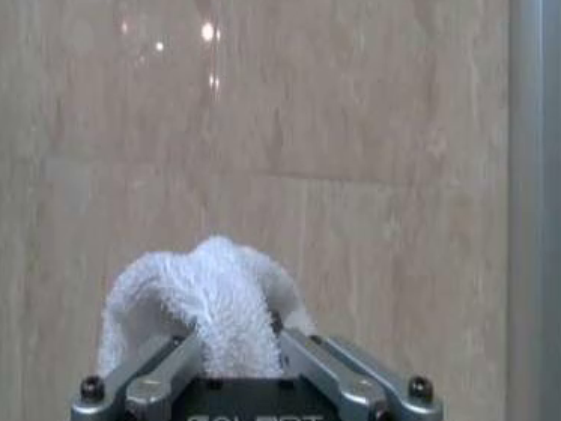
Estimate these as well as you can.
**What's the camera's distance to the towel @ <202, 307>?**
~15.5 centimetres.

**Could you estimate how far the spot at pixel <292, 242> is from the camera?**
~44.0 centimetres.

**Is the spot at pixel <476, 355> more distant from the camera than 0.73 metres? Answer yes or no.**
No.

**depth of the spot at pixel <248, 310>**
~15.7 centimetres.

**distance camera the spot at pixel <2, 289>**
~43.5 centimetres.

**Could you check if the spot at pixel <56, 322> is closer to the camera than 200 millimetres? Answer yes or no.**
No.

